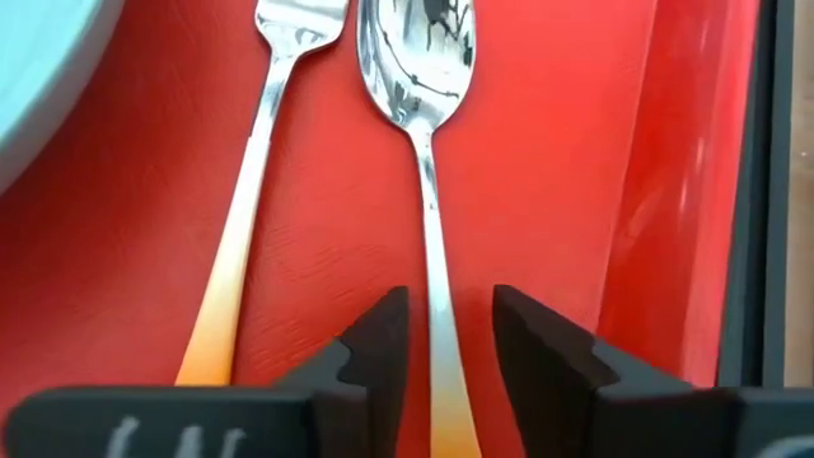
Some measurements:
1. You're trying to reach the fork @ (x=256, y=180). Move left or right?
Left.
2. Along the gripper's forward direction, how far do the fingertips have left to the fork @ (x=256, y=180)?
9 millimetres.
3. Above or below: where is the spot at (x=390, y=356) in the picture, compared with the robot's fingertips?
Below.
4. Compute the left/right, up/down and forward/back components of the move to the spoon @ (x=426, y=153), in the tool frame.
6 millimetres to the left, 35 millimetres up and 20 millimetres forward.
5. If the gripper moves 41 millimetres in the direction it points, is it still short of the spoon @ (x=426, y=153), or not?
No.
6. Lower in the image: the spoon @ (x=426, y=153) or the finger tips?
The finger tips.
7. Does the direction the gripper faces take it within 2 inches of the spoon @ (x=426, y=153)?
Yes.
